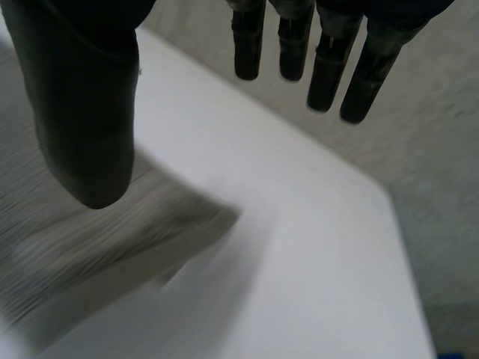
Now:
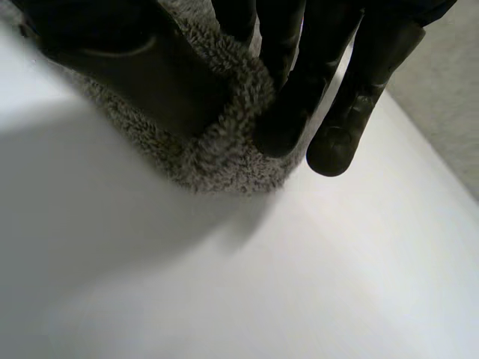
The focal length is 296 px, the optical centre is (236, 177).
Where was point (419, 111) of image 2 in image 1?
[282, 108]
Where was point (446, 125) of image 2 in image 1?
[306, 112]
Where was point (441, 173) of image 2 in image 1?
[310, 155]
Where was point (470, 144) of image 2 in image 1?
[330, 122]
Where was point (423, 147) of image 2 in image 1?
[290, 138]
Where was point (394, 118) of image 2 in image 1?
[255, 122]
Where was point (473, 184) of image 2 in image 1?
[346, 153]
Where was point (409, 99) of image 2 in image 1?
[271, 100]
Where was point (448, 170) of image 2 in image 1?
[322, 149]
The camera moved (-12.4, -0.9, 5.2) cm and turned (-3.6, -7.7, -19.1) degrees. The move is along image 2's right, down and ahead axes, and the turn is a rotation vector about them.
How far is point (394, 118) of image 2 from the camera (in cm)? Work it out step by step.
Same point in image 1: (255, 122)
Lens distortion: small
Corrected for the turn = (255, 122) rotated by (3.6, 7.7, 19.1) degrees = (316, 118)
Disparity in x = 316 - 394 = -78 px
Pixels from centre = 316 - 236 = 80 px
Depth = (focal length * move right - pixels from centre * move ahead) / disparity = (296 * (-12.4) - 80 * 5.2) / (-78) = (-3670.4 - 416) / (-78) = -4086.4 / (-78) = 52.4 cm
